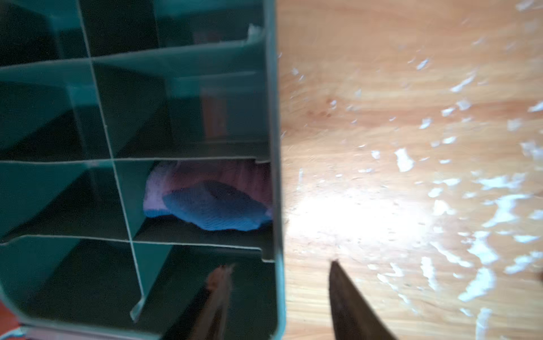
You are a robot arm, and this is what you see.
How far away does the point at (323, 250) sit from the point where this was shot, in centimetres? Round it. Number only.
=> 20
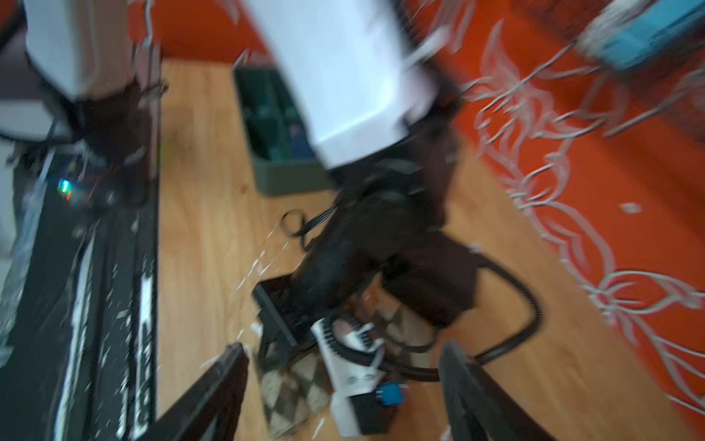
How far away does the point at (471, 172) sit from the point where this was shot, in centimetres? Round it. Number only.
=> 60
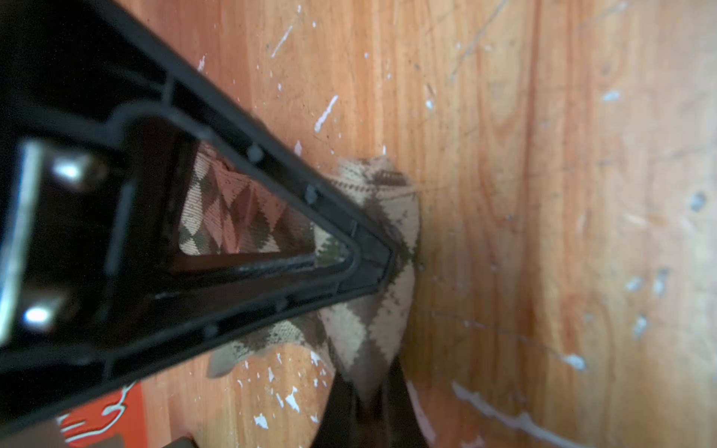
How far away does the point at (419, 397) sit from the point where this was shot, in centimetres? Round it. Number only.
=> 10
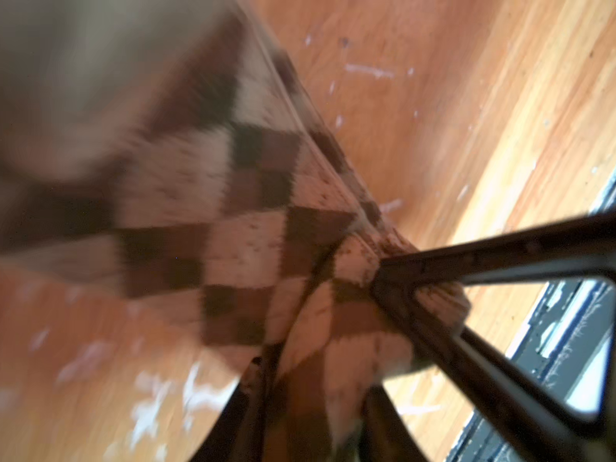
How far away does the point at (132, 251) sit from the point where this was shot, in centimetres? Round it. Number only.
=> 8
